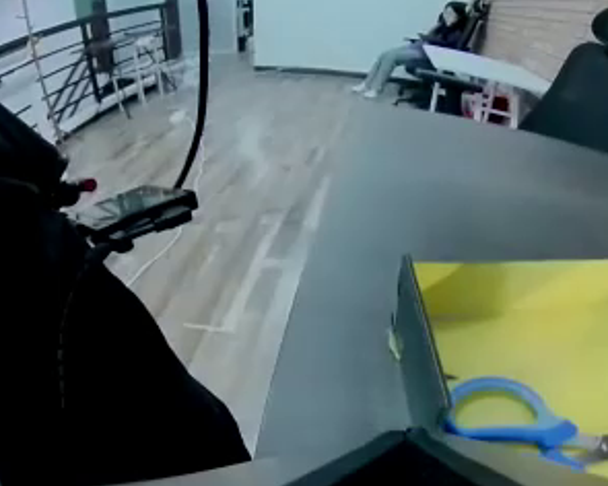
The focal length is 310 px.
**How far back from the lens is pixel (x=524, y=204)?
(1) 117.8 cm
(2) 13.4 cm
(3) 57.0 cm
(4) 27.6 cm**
(4)

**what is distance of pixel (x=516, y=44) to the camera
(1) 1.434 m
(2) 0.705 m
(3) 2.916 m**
(1)

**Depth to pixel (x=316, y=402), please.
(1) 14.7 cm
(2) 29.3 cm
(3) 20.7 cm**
(1)

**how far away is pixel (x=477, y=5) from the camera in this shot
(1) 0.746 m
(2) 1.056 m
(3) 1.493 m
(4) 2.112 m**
(4)

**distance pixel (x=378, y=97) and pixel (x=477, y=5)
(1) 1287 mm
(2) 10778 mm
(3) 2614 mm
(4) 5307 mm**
(1)

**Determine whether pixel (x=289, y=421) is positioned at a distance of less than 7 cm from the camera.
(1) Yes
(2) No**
(2)

